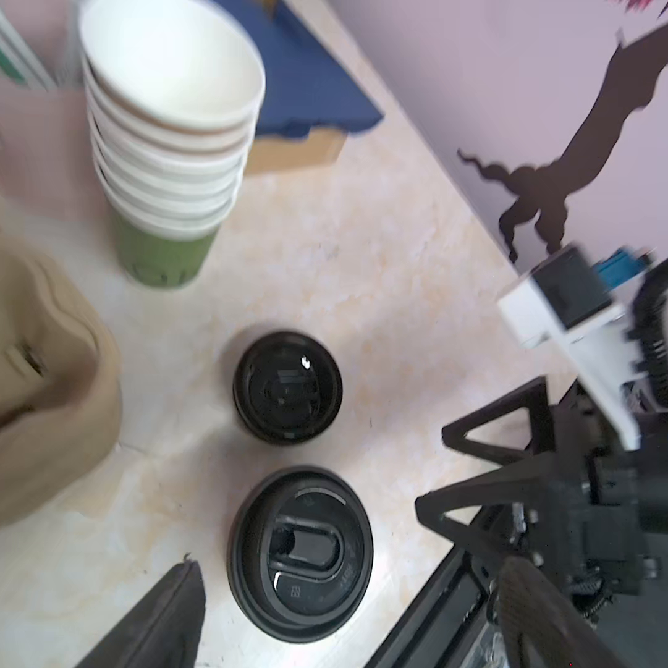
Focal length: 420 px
Prompt: Could you tell me the width of the black lid at pixel (301, 542)?
Response: 8.4 centimeters

Prompt: Depth of the black lid at pixel (301, 542) from the viewer?
Response: 23.3 centimeters

